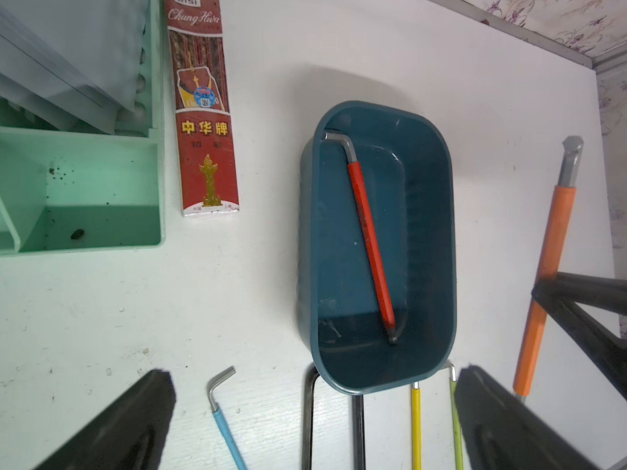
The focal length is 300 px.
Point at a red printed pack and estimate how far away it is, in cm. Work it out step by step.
Position in the image: (204, 125)
Edge pixels: (175, 100), (227, 95)
Span in pixels = √((227 - 175)² + (100 - 95)²) = 52 px
Actual span ≈ 4.4 cm
Distance = focal length × actual span / span in pixels = 300 × 4.4 / 52 = 25.4 cm
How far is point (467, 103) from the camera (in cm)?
44.7
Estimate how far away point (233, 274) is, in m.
0.285
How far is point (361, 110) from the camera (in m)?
0.293
